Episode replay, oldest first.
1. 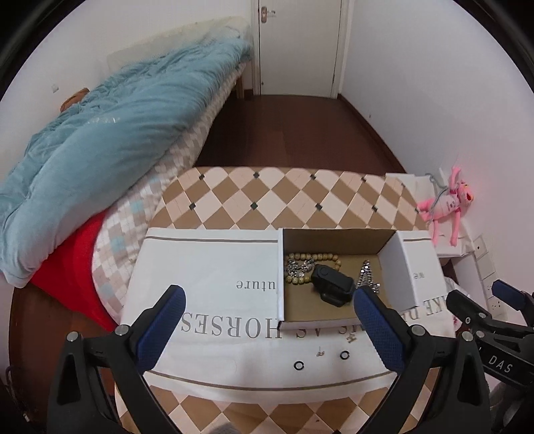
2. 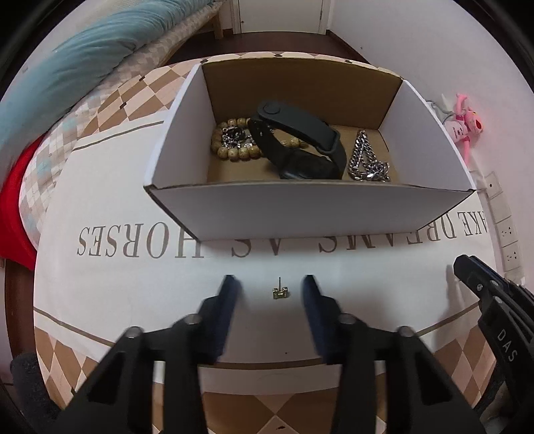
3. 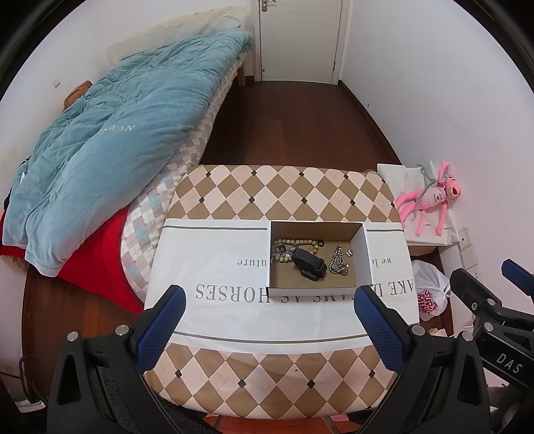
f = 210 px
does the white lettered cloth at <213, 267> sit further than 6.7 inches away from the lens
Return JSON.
{"estimate": true}
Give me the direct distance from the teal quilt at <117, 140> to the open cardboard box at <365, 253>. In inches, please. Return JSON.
{"estimate_in": 23.3}
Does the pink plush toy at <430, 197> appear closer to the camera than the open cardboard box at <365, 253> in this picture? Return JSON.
{"estimate": false}
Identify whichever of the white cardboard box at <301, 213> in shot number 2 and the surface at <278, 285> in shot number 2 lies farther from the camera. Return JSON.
{"estimate": "surface at <278, 285> in shot number 2"}
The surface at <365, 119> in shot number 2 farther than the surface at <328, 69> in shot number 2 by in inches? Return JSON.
{"estimate_in": 1.8}
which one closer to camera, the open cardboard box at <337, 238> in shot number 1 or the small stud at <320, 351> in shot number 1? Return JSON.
{"estimate": "small stud"}
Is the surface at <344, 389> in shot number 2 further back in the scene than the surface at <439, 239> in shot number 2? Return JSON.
{"estimate": false}
